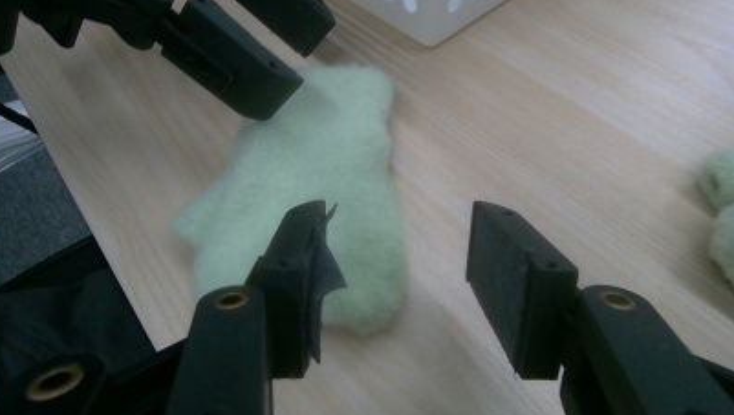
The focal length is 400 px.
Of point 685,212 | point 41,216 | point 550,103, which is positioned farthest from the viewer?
point 41,216

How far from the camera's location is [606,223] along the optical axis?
0.473 ft

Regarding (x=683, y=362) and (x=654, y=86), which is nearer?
(x=683, y=362)

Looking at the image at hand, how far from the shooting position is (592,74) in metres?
0.182

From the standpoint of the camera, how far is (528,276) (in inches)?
2.82

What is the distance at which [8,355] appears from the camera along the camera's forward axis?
0.222m

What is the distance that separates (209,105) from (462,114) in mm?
119

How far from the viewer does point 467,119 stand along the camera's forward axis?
17.4 cm

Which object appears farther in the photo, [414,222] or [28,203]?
[28,203]

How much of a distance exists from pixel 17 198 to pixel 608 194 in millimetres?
1199

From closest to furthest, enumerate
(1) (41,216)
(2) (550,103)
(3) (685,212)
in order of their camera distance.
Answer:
(3) (685,212) → (2) (550,103) → (1) (41,216)

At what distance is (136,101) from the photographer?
0.643ft

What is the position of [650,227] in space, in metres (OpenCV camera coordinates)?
(0.101, 0.007, 0.142)

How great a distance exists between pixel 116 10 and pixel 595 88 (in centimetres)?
18.5

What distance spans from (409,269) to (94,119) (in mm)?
170

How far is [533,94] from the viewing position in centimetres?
17.8

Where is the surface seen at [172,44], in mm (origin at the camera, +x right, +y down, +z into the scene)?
(-62, -52, 126)

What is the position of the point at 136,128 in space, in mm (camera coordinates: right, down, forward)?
(-110, -37, 186)

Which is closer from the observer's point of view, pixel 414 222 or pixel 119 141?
pixel 414 222

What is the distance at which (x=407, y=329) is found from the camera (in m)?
0.131

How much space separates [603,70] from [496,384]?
0.150 m

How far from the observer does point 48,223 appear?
88.1cm
